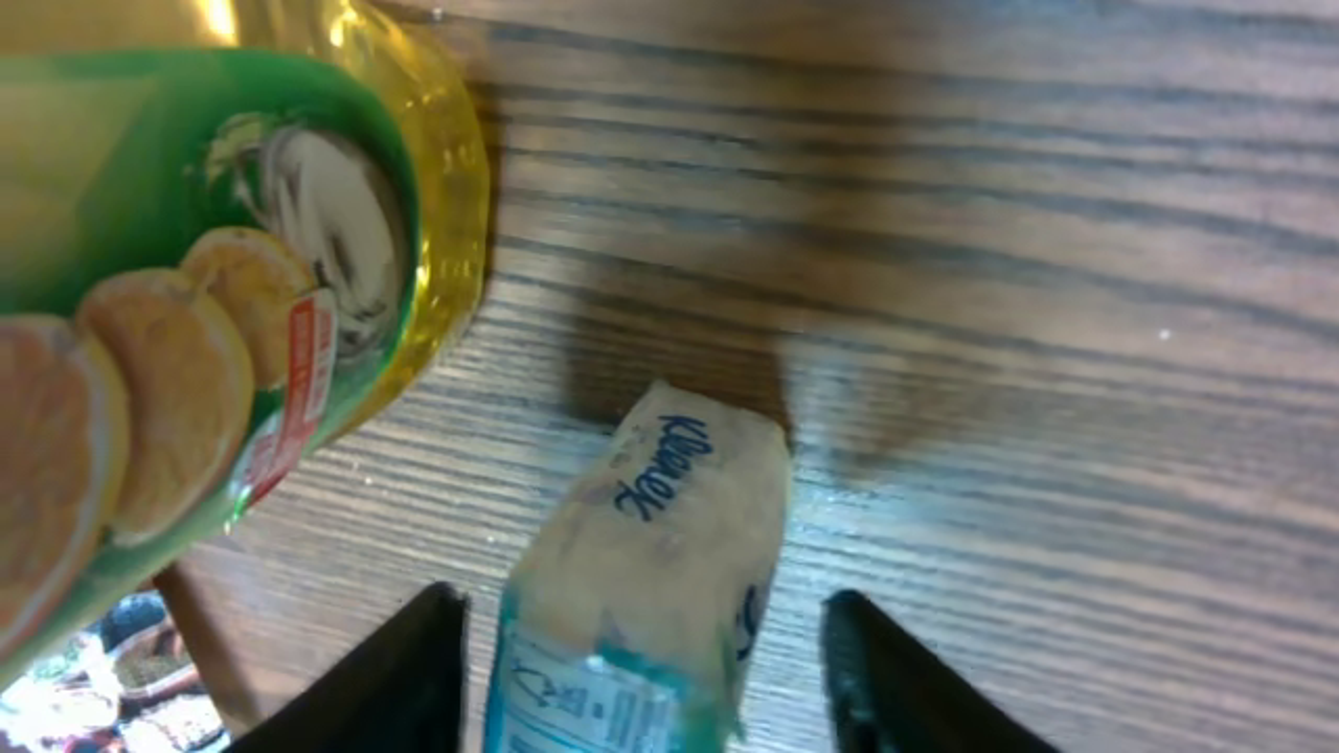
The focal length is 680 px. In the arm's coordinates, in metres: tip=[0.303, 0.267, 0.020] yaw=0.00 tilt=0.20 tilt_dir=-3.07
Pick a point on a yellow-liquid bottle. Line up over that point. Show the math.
Yellow-liquid bottle: at (189, 272)
Going straight down, the gripper lands at: (693, 508)
Gap right in the picture: about -0.034 m
Gap up in the picture: about 0.056 m
Picture right, in the arm's axes = (cos(yaw), sin(yaw)) = (cos(0.00), sin(0.00)) = (1.000, 0.000)
Picture up, in the arm's axes = (-sin(yaw), cos(yaw)) = (0.000, 1.000)
Move = gap right * picture right + gap up * picture up = -0.034 * (1.000, 0.000) + 0.056 * (0.000, 1.000) = (-0.034, 0.056) m
Goal = tip + move = (0.303, 0.267) + (-0.034, 0.056) = (0.269, 0.323) m
Length of the move = sqrt((-0.034)^2 + 0.056^2) = 0.066 m
Lined up to begin with (within 0.02 m)? 0.066 >= 0.02, so no
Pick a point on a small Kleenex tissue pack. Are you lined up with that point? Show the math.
Small Kleenex tissue pack: at (674, 503)
Going straight down, the gripper lands at: (693, 508)
Gap right in the picture: about 0.002 m
Gap up in the picture: about 0.022 m
Picture right, in the arm's axes = (cos(yaw), sin(yaw)) = (cos(0.00), sin(0.00)) = (1.000, 0.000)
Picture up, in the arm's axes = (-sin(yaw), cos(yaw)) = (0.000, 1.000)
Move = gap right * picture right + gap up * picture up = 0.002 * (1.000, 0.000) + 0.022 * (0.000, 1.000) = (0.002, 0.022) m
Goal = tip + move = (0.303, 0.267) + (0.002, 0.022) = (0.305, 0.289) m
Length of the move = sqrt(0.002^2 + 0.022^2) = 0.022 m
Lined up (within 0.02 m)? 0.022 >= 0.02, so no
